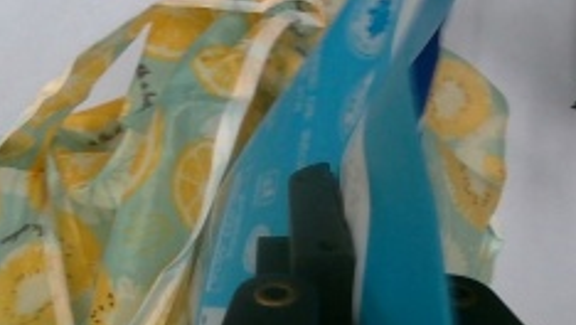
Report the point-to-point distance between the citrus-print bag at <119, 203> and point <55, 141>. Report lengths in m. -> 0.069
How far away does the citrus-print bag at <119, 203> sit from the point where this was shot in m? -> 0.192
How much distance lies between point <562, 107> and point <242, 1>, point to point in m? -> 0.241
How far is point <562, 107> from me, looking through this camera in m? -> 0.357
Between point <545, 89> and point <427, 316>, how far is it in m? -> 0.338
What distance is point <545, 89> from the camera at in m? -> 0.359
